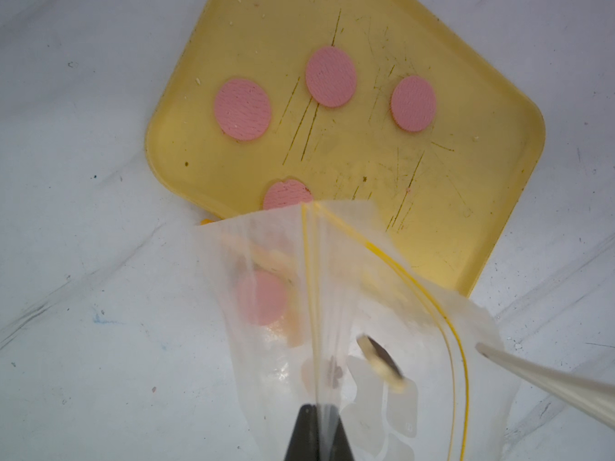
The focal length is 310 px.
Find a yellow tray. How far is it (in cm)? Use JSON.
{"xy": [442, 178], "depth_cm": 28.3}
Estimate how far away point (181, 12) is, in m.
0.219
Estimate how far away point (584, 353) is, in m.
0.362
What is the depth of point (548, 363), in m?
0.350
